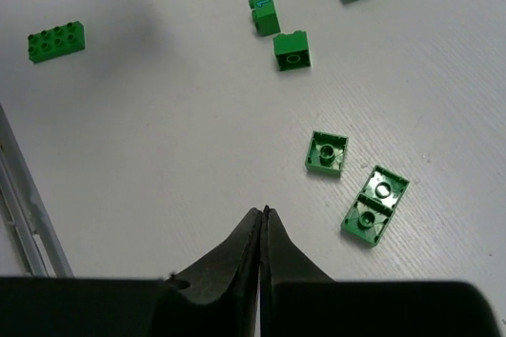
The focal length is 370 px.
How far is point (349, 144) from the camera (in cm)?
34.3
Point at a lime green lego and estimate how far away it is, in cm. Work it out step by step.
Pixel: (260, 3)
Edges: (252, 15), (274, 9)
Apparent size = sqrt((274 - 252)**2 + (15 - 9)**2) = 23 px
True size ~ 2.2 cm
Distance from the camera = focal length * true size / apparent size = 370 * 2.2 / 23 = 35.4 cm
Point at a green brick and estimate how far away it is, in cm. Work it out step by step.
Pixel: (61, 41)
Edges: (28, 50), (83, 34)
Apparent size = sqrt((83 - 28)**2 + (50 - 34)**2) = 57 px
True size ~ 6.6 cm
Distance from the camera = focal length * true size / apparent size = 370 * 6.6 / 57 = 42.8 cm
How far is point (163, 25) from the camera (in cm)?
40.9
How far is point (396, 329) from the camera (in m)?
0.031
